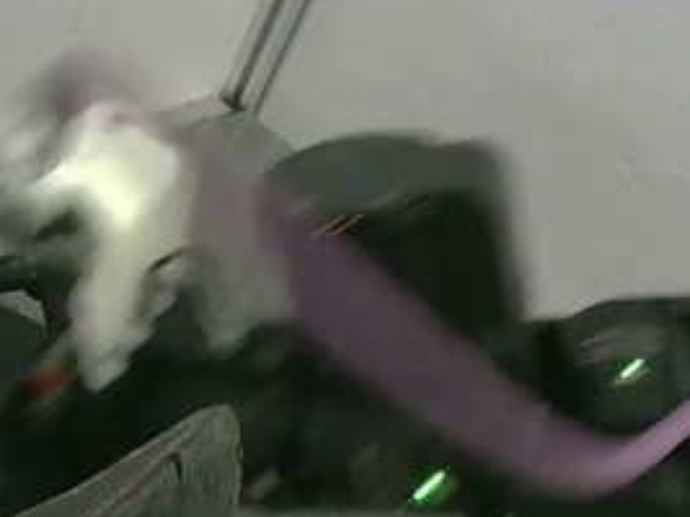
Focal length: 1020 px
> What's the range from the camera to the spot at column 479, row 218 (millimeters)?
265mm
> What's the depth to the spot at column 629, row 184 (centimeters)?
74.3cm
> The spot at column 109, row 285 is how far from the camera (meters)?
0.305m
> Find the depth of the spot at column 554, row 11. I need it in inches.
29.0in
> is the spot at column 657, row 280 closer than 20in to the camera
no
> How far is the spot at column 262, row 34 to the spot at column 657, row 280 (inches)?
14.8in
